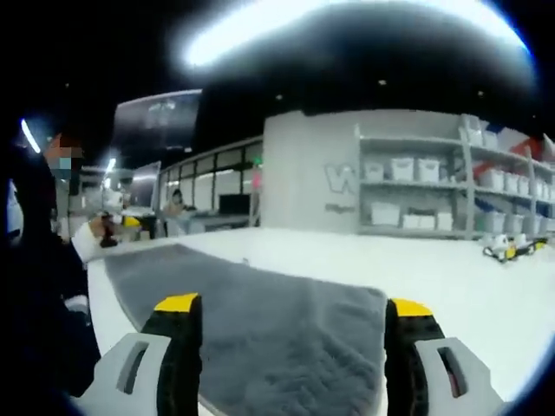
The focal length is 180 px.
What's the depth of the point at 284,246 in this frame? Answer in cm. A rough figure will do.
around 75 centimeters
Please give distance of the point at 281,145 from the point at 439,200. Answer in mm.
around 2737 millimeters
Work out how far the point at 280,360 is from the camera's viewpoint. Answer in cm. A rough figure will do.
around 15 centimeters
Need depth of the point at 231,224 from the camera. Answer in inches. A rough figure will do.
around 114 inches
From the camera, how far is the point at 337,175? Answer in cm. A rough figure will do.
around 278 centimeters
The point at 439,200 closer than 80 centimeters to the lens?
nope
